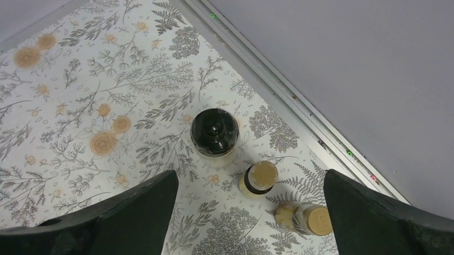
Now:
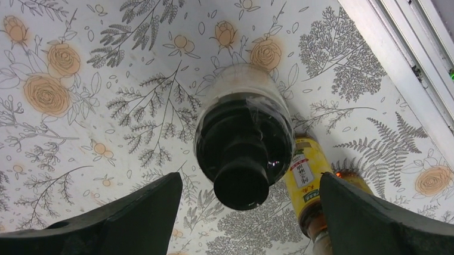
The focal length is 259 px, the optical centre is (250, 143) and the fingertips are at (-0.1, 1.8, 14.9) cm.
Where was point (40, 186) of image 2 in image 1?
[64, 209]
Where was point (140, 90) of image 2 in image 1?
[158, 142]
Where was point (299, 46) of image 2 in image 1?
[249, 122]
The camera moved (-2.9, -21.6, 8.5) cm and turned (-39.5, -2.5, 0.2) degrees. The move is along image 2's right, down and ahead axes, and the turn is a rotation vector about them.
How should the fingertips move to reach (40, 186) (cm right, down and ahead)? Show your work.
In image 1: (64, 209)
Lens distortion: small
Corrected for the turn = (64, 209) rotated by (39.5, 2.5, -0.2) degrees = (69, 23)
Parallax in y = 23 - 186 = -163 px
Pixels from centre = 23 - 143 = -120 px
Depth = (focal length · move down - pixels from centre · move ahead) / parallax = (259 · (-21.6) - (-120) · 8.5) / (-163) = (-5594.4 - (-1020)) / (-163) = -4574.4 / (-163) = 28.1 cm
Right of the camera ≈ -23.2 cm
Down from the camera ≈ 4.7 cm
From the fingertips = (right, down, depth) - fingertips = (-23.2, 4.7, 28.1) - (-0.1, 1.8, 14.9) = (-23.1, 2.9, 13.2) cm
Is that point where the fingertips would close? no
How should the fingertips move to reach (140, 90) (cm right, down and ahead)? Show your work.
In image 1: (158, 142)
Lens distortion: small
Corrected for the turn = (158, 142) rotated by (39.5, 2.5, -0.2) degrees = (146, -70)
Parallax in y = -70 - 90 = -160 px
Pixels from centre = -70 - 143 = -213 px
Depth = (focal length · move down - pixels from centre · move ahead) / parallax = (259 · (-21.6) - (-213) · 8.5) / (-160) = (-5594.4 - (-1810.5)) / (-160) = -3783.9 / (-160) = 23.6 cm
Right of the camera = (x - centre x) · depth / focal length = (140 - 250) · 23.6 / 259 = -10.0 cm
Down from the camera = (y - centre y) · depth / focal length = (90 - 143) · 23.6 / 259 = -4.8 cm
From the fingertips = (right, down, depth) - fingertips = (-10.0, -4.8, 23.6) - (-0.1, 1.8, 14.9) = (-9.9, -6.6, 8.7) cm
Is that point where the fingertips would close? no
